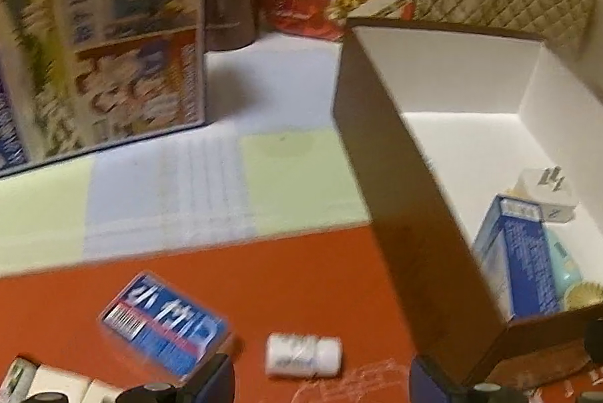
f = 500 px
true distance the red mat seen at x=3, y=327 to the flat blue packet seen at x=167, y=331 ... 14.3 cm
real length of the small white pill bottle ... 5.0 cm
breadth of the small white pill bottle ... 2.8 cm
depth reading for the desk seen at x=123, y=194 ... 41.9 cm
distance camera to the brown box ... 35.2 cm
